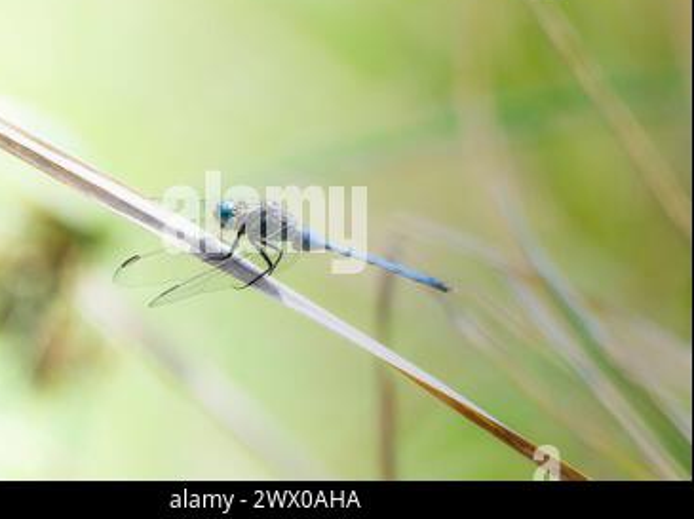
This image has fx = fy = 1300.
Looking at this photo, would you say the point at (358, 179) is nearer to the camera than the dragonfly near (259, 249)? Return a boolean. false
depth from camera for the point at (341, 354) about 25.6 cm
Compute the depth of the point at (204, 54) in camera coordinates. about 25.9 cm
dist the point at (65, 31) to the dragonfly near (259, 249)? about 7.1 cm
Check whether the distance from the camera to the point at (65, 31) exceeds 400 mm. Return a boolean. false
